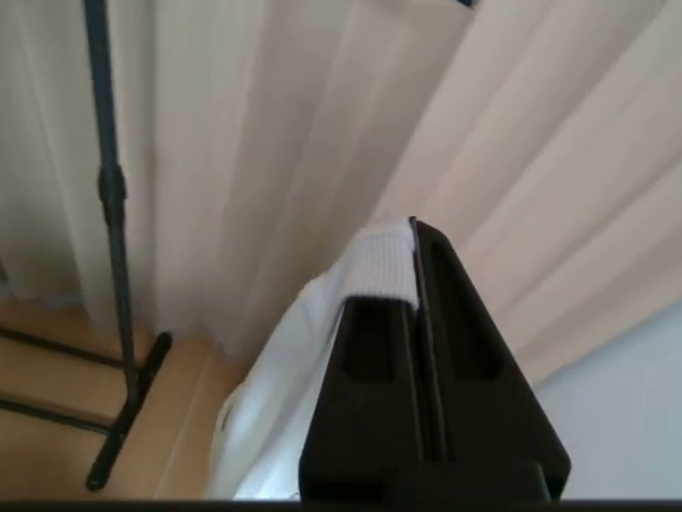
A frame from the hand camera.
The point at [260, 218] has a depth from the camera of 92 cm.
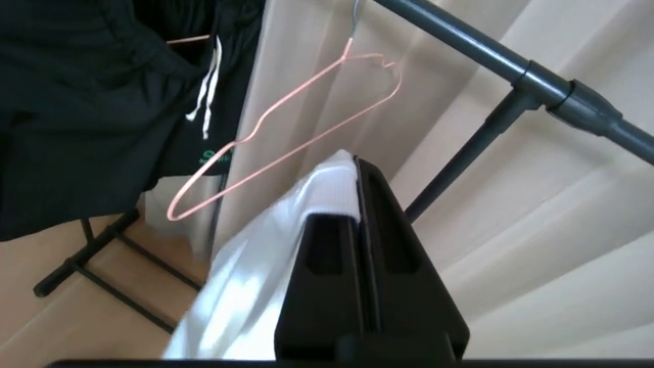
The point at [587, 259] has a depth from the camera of 62 cm.
